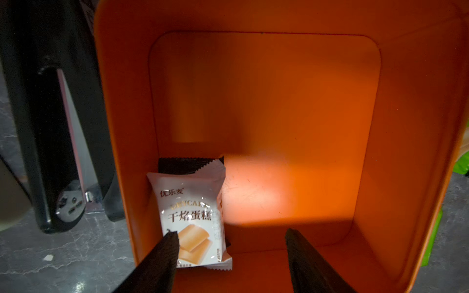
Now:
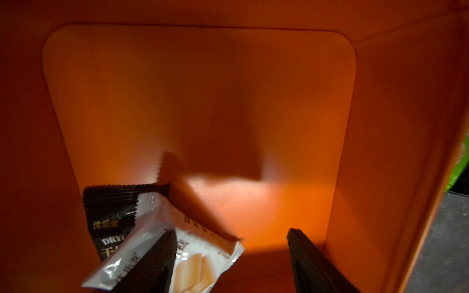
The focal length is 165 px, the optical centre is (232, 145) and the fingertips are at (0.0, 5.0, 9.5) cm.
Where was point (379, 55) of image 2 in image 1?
[400, 53]
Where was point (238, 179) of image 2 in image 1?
[278, 158]
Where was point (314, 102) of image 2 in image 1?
[345, 96]
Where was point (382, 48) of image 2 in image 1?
[402, 48]
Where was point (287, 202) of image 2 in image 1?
[320, 181]
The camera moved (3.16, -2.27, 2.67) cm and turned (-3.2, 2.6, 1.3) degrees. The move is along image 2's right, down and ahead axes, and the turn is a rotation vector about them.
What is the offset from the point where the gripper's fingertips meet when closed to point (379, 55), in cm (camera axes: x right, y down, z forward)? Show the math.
Match in image 1: (400, 53)
Lens distortion: small, but non-square pixels can throw off triangulation
Estimated depth ≈ 9.2 cm
Right of the camera ≈ 8.2 cm
Down from the camera ≈ -4.7 cm
From the fingertips = (right, down, depth) − fingertips = (8.2, -4.7, 9.2) − (0.0, 5.0, 9.5) = (8.2, -9.7, -0.3) cm
Between the fingers? no
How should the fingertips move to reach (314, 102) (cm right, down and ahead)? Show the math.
Match in image 1: (345, 96)
Lens distortion: small
Corrected for the turn = (345, 96) rotated by (3.2, -2.6, -1.3) degrees = (335, 85)
Parallax in x = 335 − 314 = 21 px
Pixels from centre = 335 − 232 = 103 px
Depth = (focal length × move right − pixels from centre × move ahead) / parallax = (165 × 3.16 − 103 × 2.67) / 21 = (521.4 − 275.01) / 21 = 246.39 / 21 = 11.7 cm
Right of the camera = (x − centre x) × depth / focal length = (314 − 232) × 11.7 / 165 = 5.8 cm
Down from the camera = (y − centre y) × depth / focal length = (102 − 145) × 11.7 / 165 = -3.0 cm
From the fingertips = (right, down, depth) − fingertips = (5.8, -3.0, 11.7) − (0.0, 5.0, 9.5) = (5.8, -8.0, 2.2) cm
Between the fingers? no
